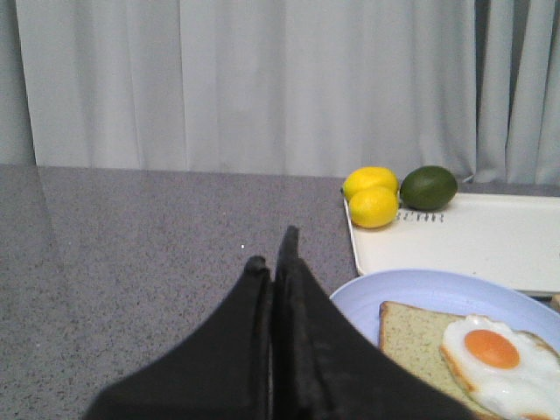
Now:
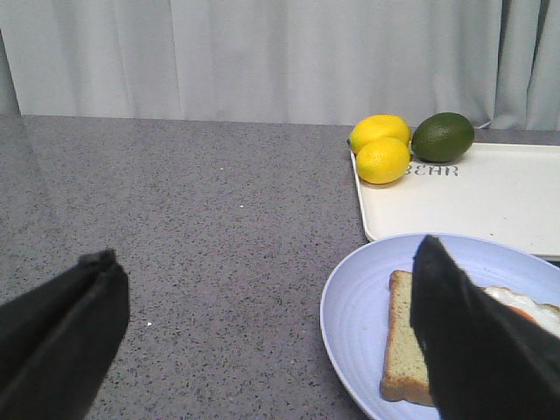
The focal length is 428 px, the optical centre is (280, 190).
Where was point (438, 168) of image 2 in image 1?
[425, 215]
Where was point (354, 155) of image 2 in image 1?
[347, 202]
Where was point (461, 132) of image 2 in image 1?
[445, 183]
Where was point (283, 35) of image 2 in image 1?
[282, 96]
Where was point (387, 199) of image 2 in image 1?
[377, 242]
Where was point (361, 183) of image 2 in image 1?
[354, 226]
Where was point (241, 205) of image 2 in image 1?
[242, 245]
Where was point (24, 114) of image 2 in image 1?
[39, 165]
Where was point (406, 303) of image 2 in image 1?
[394, 329]
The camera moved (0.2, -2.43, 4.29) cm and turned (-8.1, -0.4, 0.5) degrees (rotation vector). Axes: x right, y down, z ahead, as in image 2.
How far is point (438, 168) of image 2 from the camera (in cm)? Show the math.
Same point in image 1: (425, 215)
Lens distortion: small
Corrected for the turn = (425, 215) rotated by (8.1, 0.4, -0.5) degrees = (429, 153)
Shift in y = 153 - 168 = -15 px
Pixels from centre = 153 - 190 = -37 px
Depth = (focal length × move down - pixels from centre × move ahead) / shift = (428 × (-2.43) - (-37) × 4.29) / (-15) = (-1040.04 - (-158.73)) / (-15) = -881.31 / (-15) = 58.8 cm
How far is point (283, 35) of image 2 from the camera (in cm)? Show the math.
Same point in image 1: (282, 96)
Lens distortion: small
Corrected for the turn = (282, 96) rotated by (8.1, 0.4, -0.5) degrees = (284, 30)
Shift in y = 30 - 35 = -5 px, too small to triangulate
Estimated depth ≈ 68.0 cm
